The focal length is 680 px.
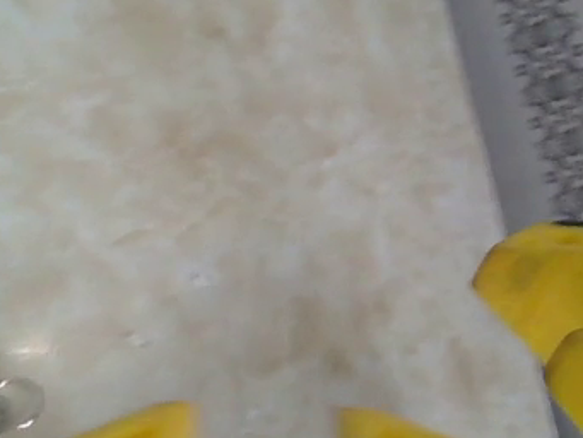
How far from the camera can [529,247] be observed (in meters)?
0.195

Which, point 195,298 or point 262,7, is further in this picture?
point 262,7

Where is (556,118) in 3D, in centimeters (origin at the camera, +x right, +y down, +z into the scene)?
(27.7, -10.5, 71.3)

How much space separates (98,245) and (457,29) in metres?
0.591

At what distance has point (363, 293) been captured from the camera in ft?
1.494

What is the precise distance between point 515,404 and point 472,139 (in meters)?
0.256

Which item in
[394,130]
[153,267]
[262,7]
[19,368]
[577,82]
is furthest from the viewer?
[577,82]

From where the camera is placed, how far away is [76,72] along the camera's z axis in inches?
11.97

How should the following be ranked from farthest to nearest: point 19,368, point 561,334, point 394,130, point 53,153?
point 394,130 → point 53,153 → point 19,368 → point 561,334

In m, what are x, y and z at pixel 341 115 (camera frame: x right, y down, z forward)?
(0.035, -0.075, 0.485)

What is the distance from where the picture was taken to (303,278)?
0.408 m

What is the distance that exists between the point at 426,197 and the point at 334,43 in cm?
15.4

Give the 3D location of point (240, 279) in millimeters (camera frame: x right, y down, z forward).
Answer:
(-28, 32, 363)

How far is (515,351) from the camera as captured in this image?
645 mm

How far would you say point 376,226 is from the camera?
0.490 metres

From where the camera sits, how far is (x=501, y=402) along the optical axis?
593 mm

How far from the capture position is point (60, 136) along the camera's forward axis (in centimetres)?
29.0

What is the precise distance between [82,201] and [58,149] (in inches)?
0.97

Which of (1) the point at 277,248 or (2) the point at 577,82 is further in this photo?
(2) the point at 577,82

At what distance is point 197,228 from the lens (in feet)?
1.130

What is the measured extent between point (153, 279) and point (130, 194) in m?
0.041

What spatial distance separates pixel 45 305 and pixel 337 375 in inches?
7.96

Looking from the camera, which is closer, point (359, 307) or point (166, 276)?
point (166, 276)
